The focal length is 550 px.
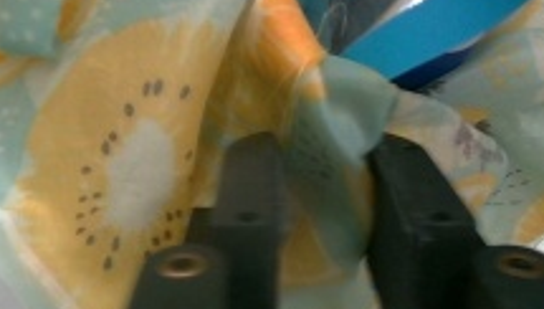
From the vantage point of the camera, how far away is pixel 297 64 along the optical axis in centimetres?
9.6

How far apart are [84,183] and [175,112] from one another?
24 mm

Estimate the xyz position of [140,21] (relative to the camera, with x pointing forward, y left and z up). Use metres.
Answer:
(0.101, 0.024, 0.025)

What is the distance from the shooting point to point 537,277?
0.069m

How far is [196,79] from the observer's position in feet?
0.324

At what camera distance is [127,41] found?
10.1 centimetres

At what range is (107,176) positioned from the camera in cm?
10.4

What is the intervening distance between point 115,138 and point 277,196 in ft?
0.123

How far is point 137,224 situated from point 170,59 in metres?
0.032

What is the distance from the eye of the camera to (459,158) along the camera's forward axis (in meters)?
0.124

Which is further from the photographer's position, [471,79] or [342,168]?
[471,79]

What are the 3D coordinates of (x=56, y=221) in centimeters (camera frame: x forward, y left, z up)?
(10.8, 4.2, -1.3)

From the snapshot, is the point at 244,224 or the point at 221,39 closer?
the point at 244,224

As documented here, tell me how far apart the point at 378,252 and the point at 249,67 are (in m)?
0.044

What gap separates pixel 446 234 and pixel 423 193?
1.0 cm

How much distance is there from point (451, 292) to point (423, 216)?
1.1 cm

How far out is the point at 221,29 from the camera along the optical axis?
0.098m

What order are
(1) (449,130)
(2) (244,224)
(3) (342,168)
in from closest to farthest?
(2) (244,224) < (3) (342,168) < (1) (449,130)

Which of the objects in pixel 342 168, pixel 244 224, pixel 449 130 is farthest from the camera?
pixel 449 130

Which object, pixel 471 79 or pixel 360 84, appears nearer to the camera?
pixel 360 84

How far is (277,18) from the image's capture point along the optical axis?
0.325 feet

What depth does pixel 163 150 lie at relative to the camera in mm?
101

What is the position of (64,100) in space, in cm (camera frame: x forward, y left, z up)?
(10.7, 4.1, 1.1)
